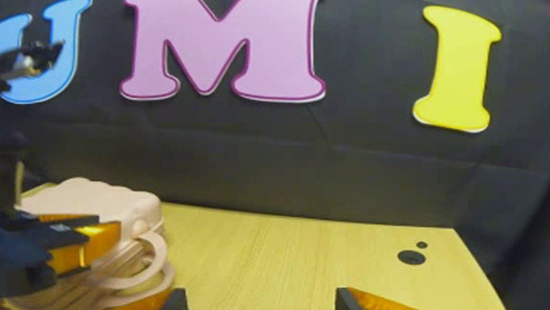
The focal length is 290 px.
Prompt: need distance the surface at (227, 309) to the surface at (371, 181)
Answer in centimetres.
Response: 38.1 cm

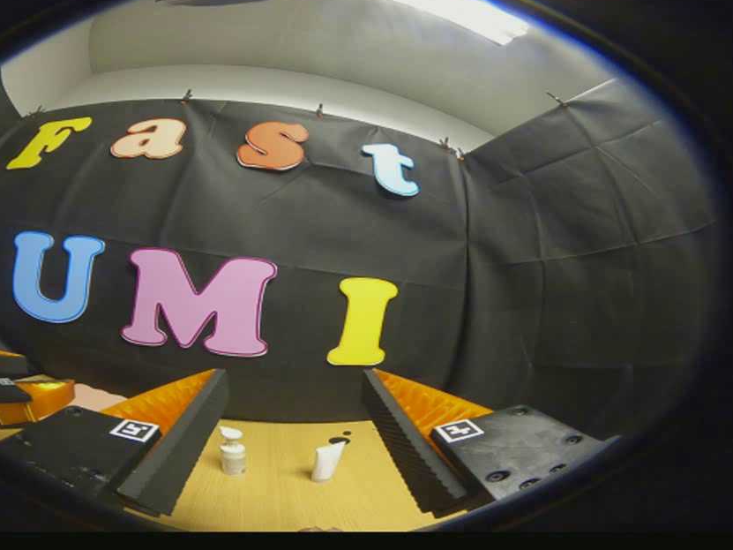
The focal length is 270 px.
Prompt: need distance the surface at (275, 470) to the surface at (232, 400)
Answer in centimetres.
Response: 24.8 cm

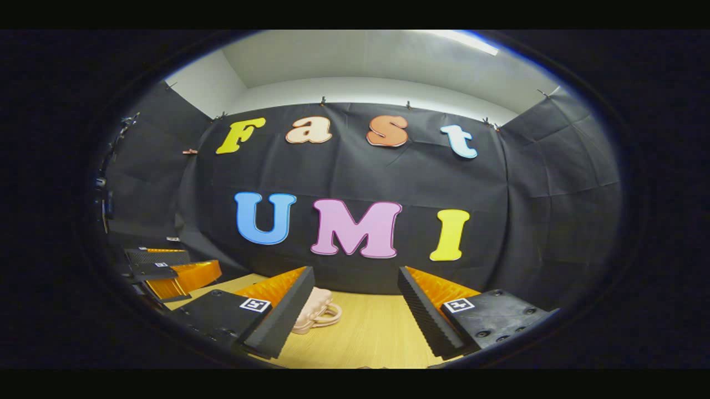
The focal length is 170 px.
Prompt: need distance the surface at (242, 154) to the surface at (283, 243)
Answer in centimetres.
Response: 54.2 cm

